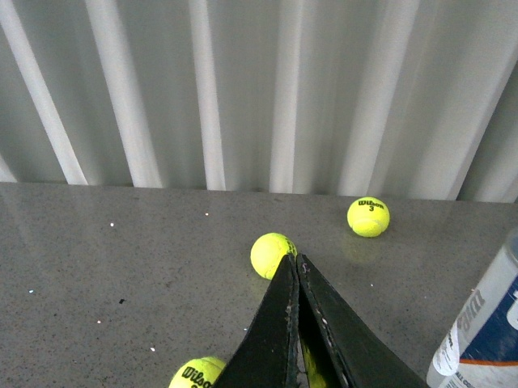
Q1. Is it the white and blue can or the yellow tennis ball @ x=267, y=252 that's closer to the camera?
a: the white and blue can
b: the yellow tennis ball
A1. a

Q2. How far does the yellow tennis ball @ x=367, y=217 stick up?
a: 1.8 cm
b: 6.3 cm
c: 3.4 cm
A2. b

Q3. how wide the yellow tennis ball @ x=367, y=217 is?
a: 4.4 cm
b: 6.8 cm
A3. b

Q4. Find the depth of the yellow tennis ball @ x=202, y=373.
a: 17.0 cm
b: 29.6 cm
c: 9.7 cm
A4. b

